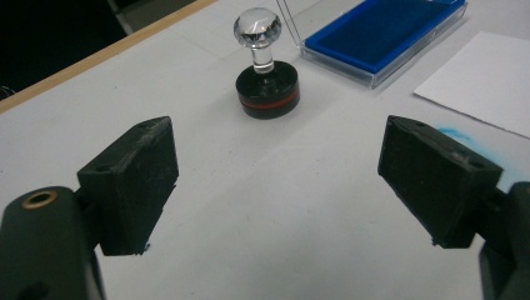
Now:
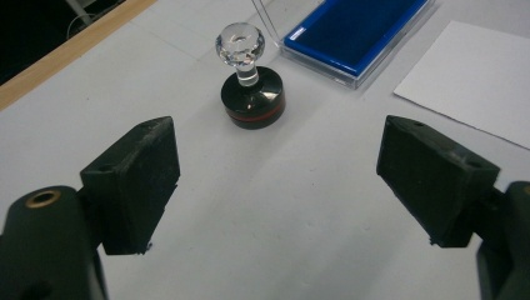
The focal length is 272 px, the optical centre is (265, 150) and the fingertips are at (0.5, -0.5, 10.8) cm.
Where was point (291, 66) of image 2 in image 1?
[310, 67]
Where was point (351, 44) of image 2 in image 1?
[372, 46]
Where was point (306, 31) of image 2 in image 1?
[329, 35]
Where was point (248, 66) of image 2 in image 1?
[263, 53]
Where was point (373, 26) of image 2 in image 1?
[395, 32]
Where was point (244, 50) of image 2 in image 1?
[260, 33]
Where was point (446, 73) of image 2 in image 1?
[473, 77]
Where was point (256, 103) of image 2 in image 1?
[270, 91]
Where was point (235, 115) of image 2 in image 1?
[247, 102]
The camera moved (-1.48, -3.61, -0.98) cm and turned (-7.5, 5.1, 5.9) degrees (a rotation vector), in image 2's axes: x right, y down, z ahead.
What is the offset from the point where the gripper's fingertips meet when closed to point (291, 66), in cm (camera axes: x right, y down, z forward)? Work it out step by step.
In image 1: (310, 67)
Lens distortion: small
Without the rotation = (310, 67) rotated by (7.5, -5.1, -5.9) degrees = (276, 24)
Disparity in y = 24 − 66 = -42 px
Pixels from centre = 24 − 150 = -126 px
Depth = (focal length × move down − pixels from centre × move ahead) / disparity = (272 × (-3.61) − (-126) × (-0.98)) / (-42) = (-981.92 − 123.48) / (-42) = -1105.4 / (-42) = 26.3 cm
Right of the camera = (x − centre x) × depth / focal length = (291 − 265) × 26.3 / 272 = 2.5 cm
Down from the camera = (y − centre y) × depth / focal length = (66 − 150) × 26.3 / 272 = -8.1 cm
Offset = (right, down, depth) − fingertips = (2.5, -8.1, 26.3) − (0.5, -0.5, 10.8) = (2.0, -7.6, 15.5) cm
Between the fingers? no
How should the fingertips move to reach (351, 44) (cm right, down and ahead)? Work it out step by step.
In image 1: (372, 46)
Lens distortion: small
Without the rotation = (372, 46) rotated by (7.5, -5.1, -5.9) degrees = (337, -3)
Disparity in y = -3 − 44 = -47 px
Pixels from centre = -3 − 150 = -153 px
Depth = (focal length × move down − pixels from centre × move ahead) / disparity = (272 × (-3.61) − (-153) × (-0.98)) / (-47) = (-981.92 − 149.94) / (-47) = -1131.86 / (-47) = 24.1 cm
Right of the camera = (x − centre x) × depth / focal length = (351 − 265) × 24.1 / 272 = 7.6 cm
Down from the camera = (y − centre y) × depth / focal length = (44 − 150) × 24.1 / 272 = -9.4 cm
Offset = (right, down, depth) − fingertips = (7.6, -9.4, 24.1) − (0.5, -0.5, 10.8) = (7.1, -8.9, 13.3) cm
Between the fingers? no
